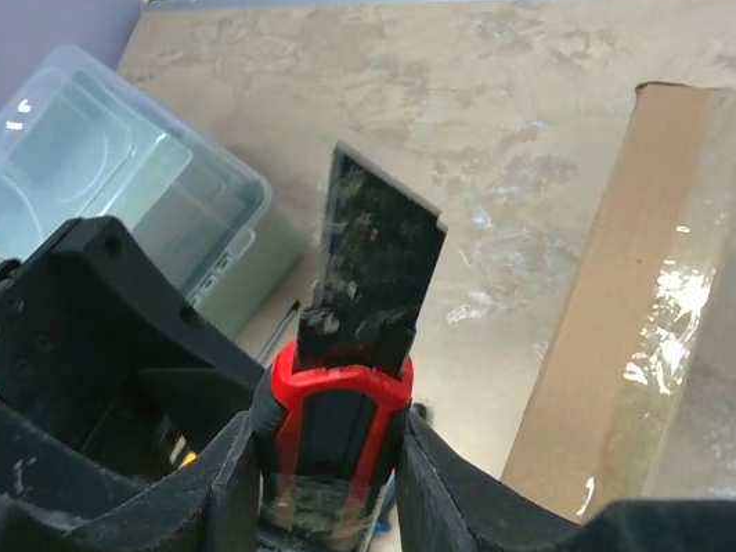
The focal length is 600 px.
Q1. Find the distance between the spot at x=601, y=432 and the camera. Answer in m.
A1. 0.279 metres

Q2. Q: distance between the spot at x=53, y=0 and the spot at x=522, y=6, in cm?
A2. 56.2 centimetres

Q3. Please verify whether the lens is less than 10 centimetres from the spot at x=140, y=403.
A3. nope

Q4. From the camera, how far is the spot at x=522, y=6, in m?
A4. 0.607 metres

